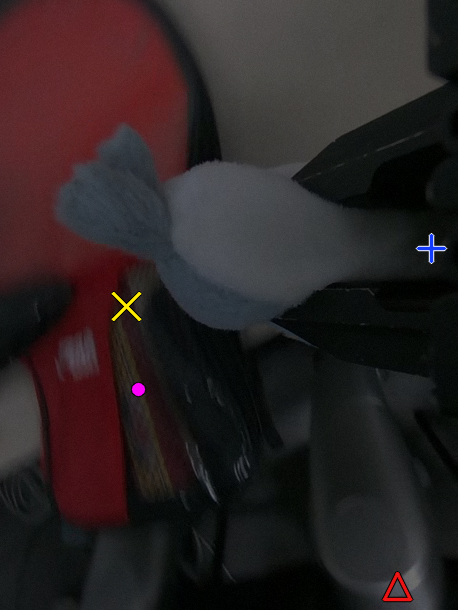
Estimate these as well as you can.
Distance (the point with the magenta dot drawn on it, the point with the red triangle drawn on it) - 243 mm
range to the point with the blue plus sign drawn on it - 66 mm
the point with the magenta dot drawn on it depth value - 187 mm
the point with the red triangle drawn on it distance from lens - 267 mm
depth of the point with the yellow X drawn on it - 187 mm
